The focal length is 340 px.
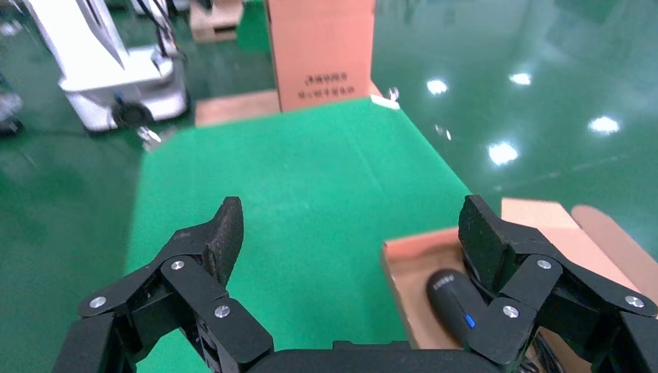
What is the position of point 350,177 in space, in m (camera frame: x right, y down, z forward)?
(0.035, -0.014, 0.566)

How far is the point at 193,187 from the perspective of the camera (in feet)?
1.85

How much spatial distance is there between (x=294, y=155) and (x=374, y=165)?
143mm

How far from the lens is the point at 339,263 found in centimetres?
45.2

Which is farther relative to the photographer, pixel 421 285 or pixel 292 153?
pixel 292 153

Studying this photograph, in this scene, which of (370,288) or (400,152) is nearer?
(370,288)

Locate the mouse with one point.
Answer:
(451,302)

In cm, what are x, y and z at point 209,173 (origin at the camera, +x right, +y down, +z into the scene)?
(-20.5, -2.3, 58.5)

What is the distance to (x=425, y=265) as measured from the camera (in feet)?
1.45

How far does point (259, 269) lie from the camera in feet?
1.47

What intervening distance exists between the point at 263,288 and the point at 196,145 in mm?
341

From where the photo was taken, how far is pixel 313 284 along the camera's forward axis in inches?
16.99

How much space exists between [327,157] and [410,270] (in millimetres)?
254

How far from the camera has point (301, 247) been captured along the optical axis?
0.47 m

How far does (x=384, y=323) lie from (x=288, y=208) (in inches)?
8.69

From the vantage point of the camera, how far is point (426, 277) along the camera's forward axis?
16.91 inches

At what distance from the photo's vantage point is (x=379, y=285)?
1.401 ft
